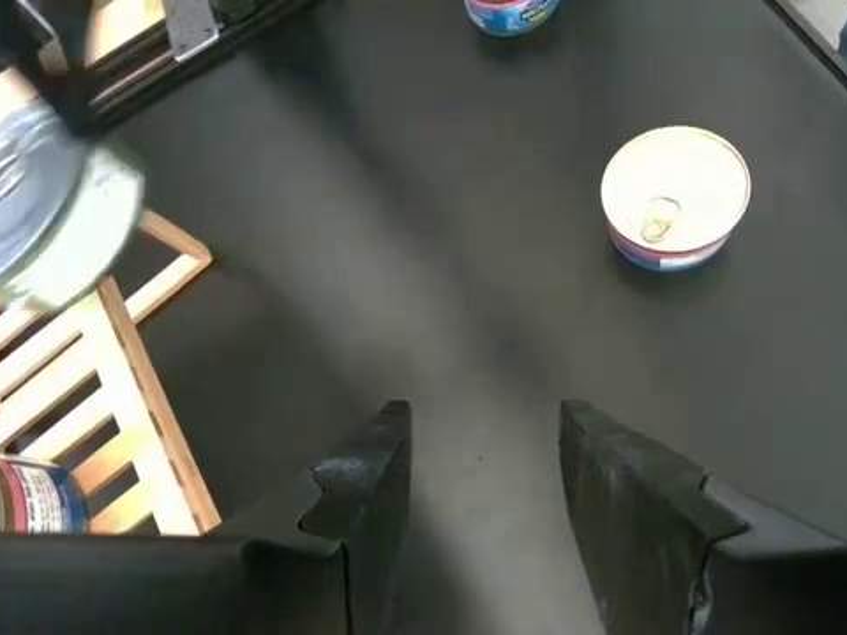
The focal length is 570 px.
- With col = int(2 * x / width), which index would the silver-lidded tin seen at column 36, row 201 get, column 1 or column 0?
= column 0
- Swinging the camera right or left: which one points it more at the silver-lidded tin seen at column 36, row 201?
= left
